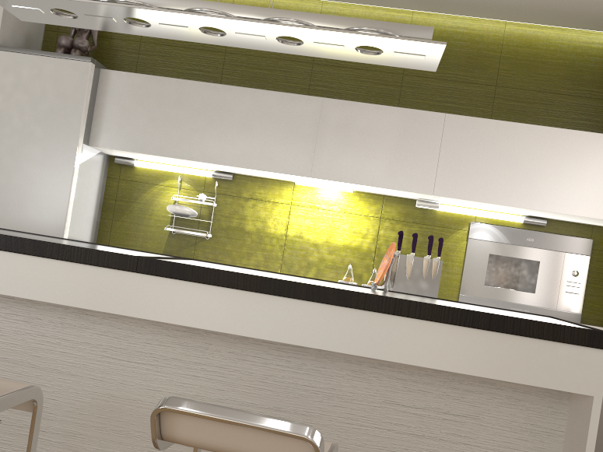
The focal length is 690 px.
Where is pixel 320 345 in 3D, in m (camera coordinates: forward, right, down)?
(2.14, 0.06, 0.37)

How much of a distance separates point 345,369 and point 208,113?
1.89m

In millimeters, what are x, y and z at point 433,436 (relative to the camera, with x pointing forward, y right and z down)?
(2292, 441, 703)

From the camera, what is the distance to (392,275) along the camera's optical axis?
3.78 meters

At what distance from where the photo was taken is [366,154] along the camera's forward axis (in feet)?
12.0

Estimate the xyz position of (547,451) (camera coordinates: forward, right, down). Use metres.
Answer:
(2.26, 0.80, 0.74)

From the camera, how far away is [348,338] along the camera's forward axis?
83.9 inches

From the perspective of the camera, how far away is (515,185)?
357 cm

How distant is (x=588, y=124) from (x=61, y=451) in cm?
316

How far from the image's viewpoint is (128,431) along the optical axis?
2378 millimetres

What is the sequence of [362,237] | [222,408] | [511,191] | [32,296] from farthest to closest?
[362,237]
[511,191]
[32,296]
[222,408]

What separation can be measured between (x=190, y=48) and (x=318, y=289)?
95.7 inches

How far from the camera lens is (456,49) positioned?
397 centimetres

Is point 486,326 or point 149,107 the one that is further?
point 149,107

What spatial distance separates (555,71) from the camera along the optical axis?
3.92m

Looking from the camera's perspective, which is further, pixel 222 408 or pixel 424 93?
pixel 424 93

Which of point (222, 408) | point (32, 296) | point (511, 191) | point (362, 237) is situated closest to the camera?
point (222, 408)

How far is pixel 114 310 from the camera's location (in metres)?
2.20

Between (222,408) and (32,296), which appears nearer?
(222,408)

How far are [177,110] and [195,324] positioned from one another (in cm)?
186

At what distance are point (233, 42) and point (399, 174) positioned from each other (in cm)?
131

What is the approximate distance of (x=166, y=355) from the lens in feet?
7.82

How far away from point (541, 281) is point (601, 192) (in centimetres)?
60
